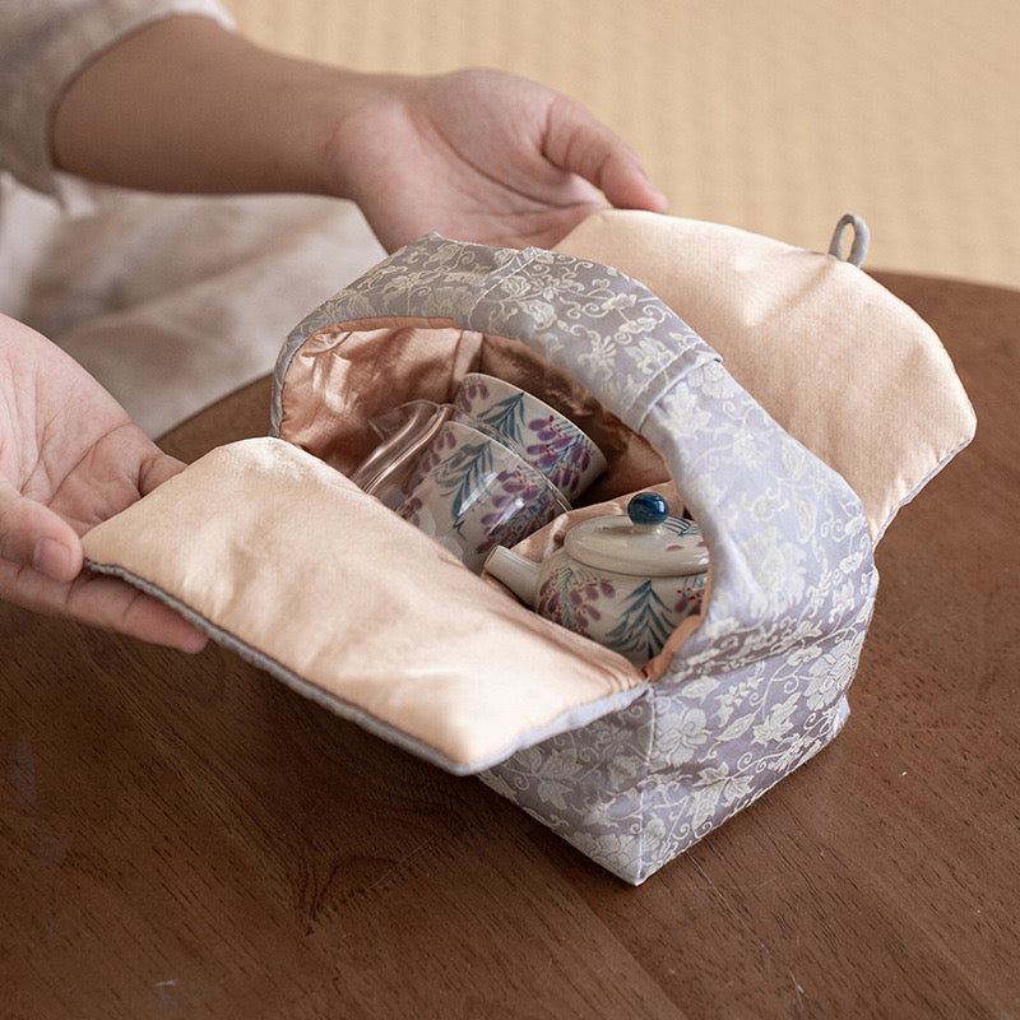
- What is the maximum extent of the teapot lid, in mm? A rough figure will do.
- Maybe 53mm.
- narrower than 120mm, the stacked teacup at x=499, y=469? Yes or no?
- yes
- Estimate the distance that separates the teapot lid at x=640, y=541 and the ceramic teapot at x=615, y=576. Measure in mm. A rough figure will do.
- Around 17mm, point to point.
